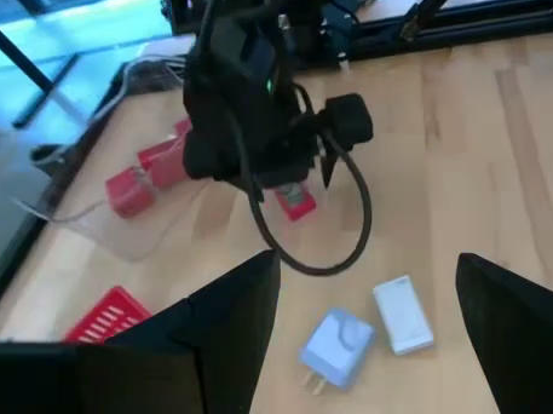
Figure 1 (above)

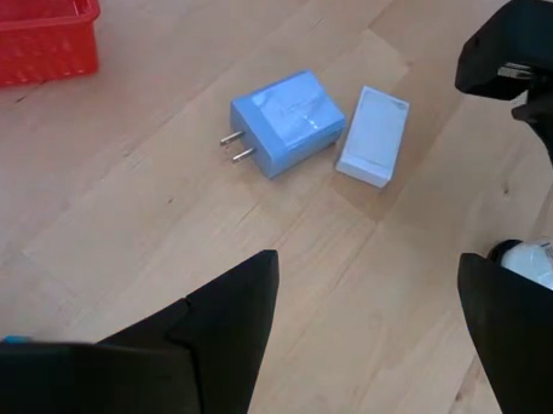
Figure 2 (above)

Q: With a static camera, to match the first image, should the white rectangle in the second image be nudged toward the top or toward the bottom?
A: toward the bottom
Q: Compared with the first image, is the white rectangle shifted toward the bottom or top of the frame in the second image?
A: top
